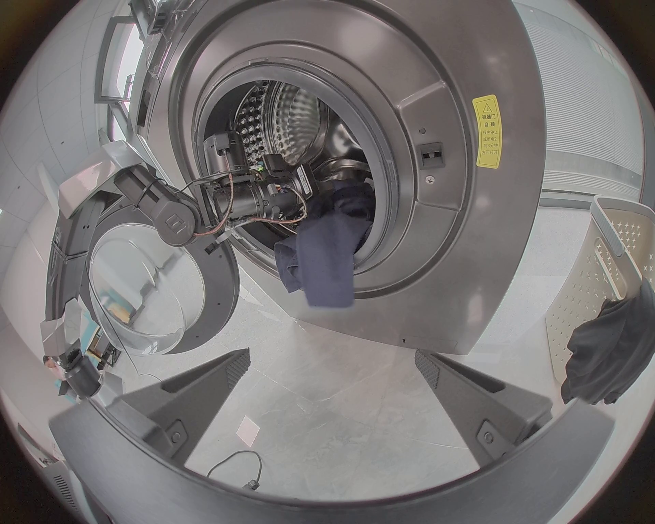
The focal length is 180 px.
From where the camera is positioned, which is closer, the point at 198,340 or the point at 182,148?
the point at 182,148

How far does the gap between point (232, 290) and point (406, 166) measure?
422mm

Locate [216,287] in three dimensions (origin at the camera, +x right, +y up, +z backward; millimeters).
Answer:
(-258, -60, -370)

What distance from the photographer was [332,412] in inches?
15.00

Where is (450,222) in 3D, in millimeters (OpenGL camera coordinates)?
(120, 38, -150)

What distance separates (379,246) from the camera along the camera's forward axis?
0.22m

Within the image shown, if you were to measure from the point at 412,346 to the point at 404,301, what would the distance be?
0.737ft

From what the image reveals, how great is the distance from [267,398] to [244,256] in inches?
18.03

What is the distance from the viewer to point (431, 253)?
187mm

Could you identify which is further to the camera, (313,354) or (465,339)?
(313,354)

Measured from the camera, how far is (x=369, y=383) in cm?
40.4

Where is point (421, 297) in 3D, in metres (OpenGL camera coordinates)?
(0.142, -0.054, -0.247)

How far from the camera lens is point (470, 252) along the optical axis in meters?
0.16

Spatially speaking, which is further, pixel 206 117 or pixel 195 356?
pixel 195 356

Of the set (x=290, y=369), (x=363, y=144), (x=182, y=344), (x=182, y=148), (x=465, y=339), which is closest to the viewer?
(x=363, y=144)

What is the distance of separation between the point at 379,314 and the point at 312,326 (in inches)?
13.28

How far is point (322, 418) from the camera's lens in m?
0.38

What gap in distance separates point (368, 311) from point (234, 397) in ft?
1.94

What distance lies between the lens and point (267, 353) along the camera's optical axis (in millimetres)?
597

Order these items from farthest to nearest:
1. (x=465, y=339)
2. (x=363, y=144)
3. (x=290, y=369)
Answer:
(x=290, y=369)
(x=465, y=339)
(x=363, y=144)

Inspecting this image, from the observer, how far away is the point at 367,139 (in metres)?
0.13

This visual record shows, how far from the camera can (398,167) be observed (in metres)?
0.14

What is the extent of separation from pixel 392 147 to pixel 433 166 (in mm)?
38
